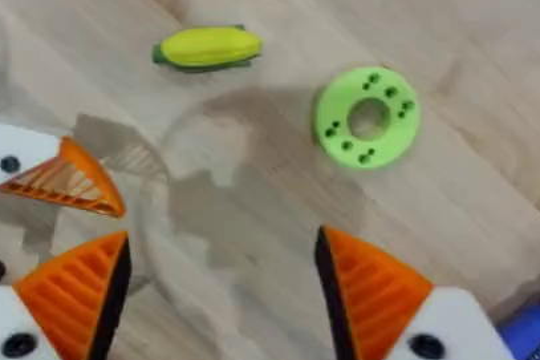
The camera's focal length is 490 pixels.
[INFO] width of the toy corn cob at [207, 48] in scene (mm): 36
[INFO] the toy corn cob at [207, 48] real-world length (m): 0.093
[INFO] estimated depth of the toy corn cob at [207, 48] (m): 0.407
